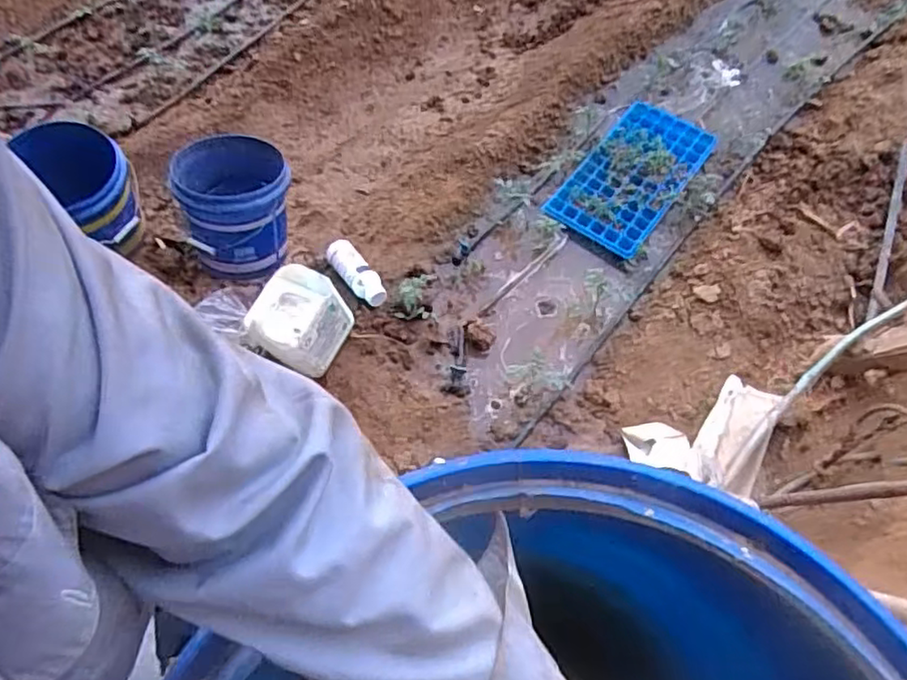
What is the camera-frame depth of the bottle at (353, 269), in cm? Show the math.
Edges: (331, 243), (383, 303)
Real span parallel to the image plane ≈ 19.9 cm
Span in the image = √((383 − 331)² + (303 − 243)²) = 79 px
Focal length ≈ 650 px
Distance = focal length × real span / span in the image = 650 × 19.9 / 79 = 163.7 cm
